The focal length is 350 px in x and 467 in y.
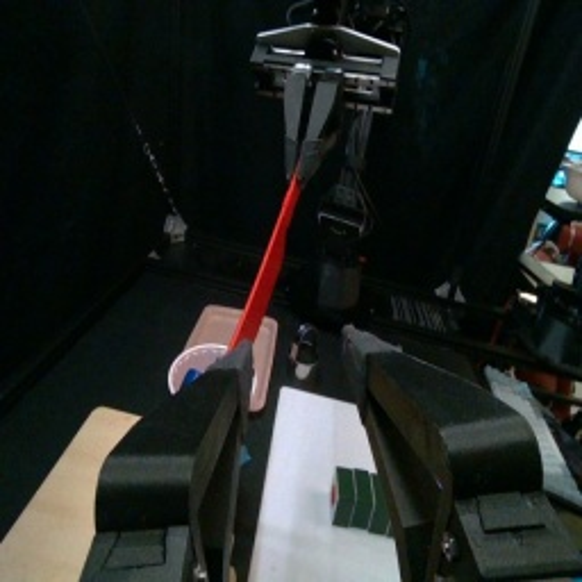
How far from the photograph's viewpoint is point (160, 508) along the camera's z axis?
6.3 centimetres

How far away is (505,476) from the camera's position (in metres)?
0.062

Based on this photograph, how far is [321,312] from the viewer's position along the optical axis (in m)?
0.668

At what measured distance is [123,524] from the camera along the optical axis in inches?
2.48
